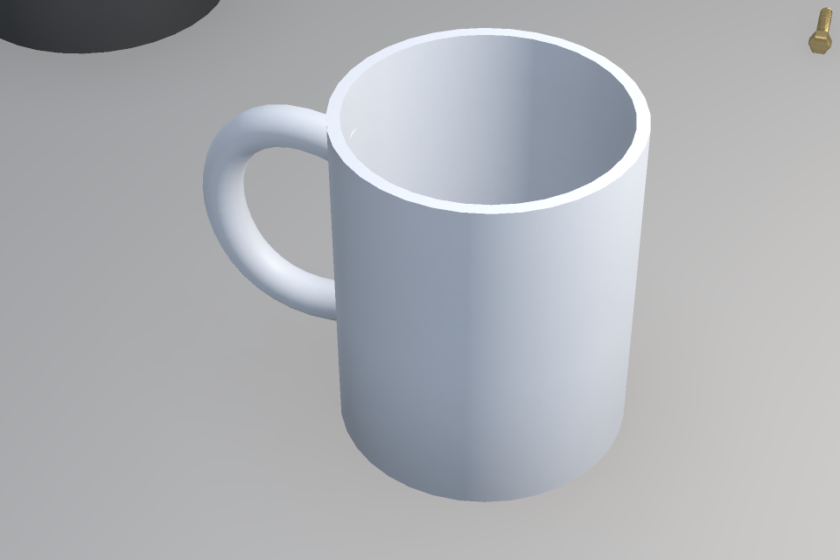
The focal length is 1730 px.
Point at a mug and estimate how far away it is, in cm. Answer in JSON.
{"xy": [460, 290], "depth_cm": 36.5}
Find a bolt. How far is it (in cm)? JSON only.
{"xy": [822, 33], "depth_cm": 55.0}
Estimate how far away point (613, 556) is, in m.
0.39
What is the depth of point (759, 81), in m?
0.54
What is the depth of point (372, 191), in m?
0.36
